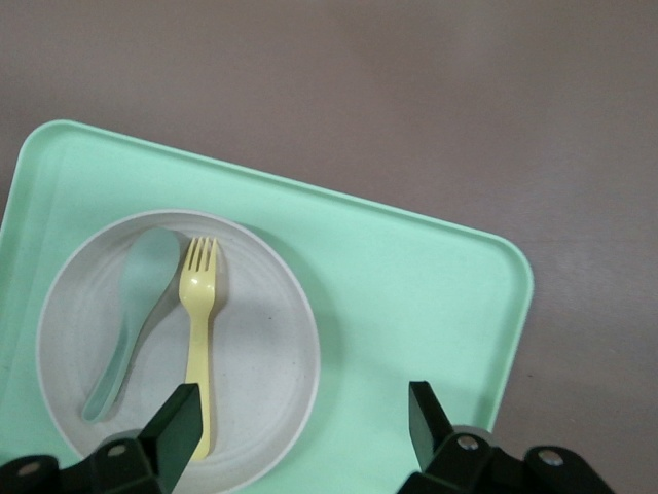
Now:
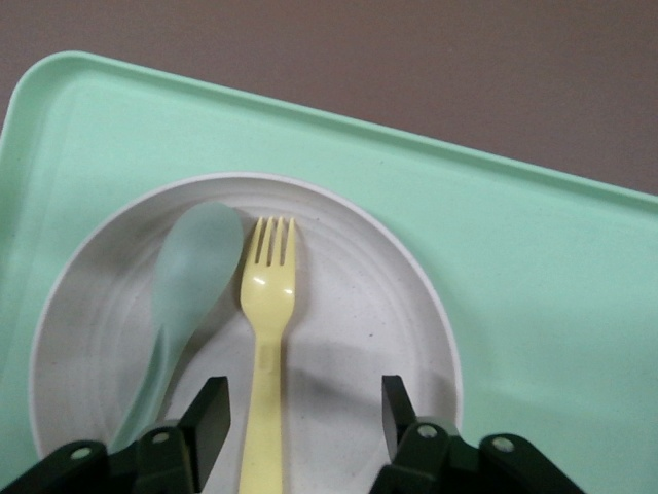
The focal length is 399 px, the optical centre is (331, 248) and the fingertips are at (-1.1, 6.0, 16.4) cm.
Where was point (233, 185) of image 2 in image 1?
[174, 217]
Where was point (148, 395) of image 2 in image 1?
[118, 361]
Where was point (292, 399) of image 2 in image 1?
[215, 361]
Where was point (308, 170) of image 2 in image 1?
[229, 204]
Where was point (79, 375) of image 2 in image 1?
[70, 346]
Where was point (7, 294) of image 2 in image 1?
[19, 289]
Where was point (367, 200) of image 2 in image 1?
[268, 225]
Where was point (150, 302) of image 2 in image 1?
[118, 295]
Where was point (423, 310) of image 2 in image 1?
[298, 301]
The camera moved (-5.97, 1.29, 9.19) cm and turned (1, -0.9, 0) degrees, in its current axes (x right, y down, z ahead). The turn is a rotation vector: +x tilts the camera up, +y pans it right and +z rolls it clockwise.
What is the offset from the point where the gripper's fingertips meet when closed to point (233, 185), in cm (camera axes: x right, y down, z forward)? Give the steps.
In image 1: (174, 217)
Lens distortion: small
Corrected for the turn = (174, 217) rotated by (-1, 0.9, 0) degrees = (181, 224)
Parallax in x = 181 − 233 = -52 px
Pixels from centre = 181 − 331 = -150 px
Depth = (focal length × move right − pixels from centre × move ahead) / parallax = (399 × (-5.97) − (-150) × 9.19) / (-52) = (-2382.03 − (-1378.5)) / (-52) = -1003.53 / (-52) = 19.3 cm
Right of the camera = (x − centre x) × depth / focal length = (233 − 331) × 19.3 / 399 = -4.7 cm
Down from the camera = (y − centre y) × depth / focal length = (185 − 248) × 19.3 / 399 = -3.0 cm
From the fingertips = (right, down, depth) − fingertips = (-4.7, -3.0, 19.3) − (-1.1, 6.0, 16.4) = (-3.6, -9.0, 2.9) cm
Between the fingers? no
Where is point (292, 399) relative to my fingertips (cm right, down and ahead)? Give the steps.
In image 1: (215, 361)
Lens distortion: small
Corrected for the turn = (215, 361) rotated by (-1, 0.9, 0) degrees = (221, 368)
Parallax in x = 221 − 292 = -71 px
Pixels from centre = 221 − 331 = -110 px
Depth = (focal length × move right − pixels from centre × move ahead) / parallax = (399 × (-5.97) − (-110) × 9.19) / (-71) = (-2382.03 − (-1010.9)) / (-71) = -1371.13 / (-71) = 19.3 cm
Right of the camera = (x − centre x) × depth / focal length = (292 − 331) × 19.3 / 399 = -1.9 cm
Down from the camera = (y − centre y) × depth / focal length = (399 − 248) × 19.3 / 399 = 7.3 cm
From the fingertips = (right, down, depth) − fingertips = (-1.9, 7.3, 19.3) − (-1.1, 6.0, 16.4) = (-0.8, 1.3, 2.9) cm
Between the fingers? no
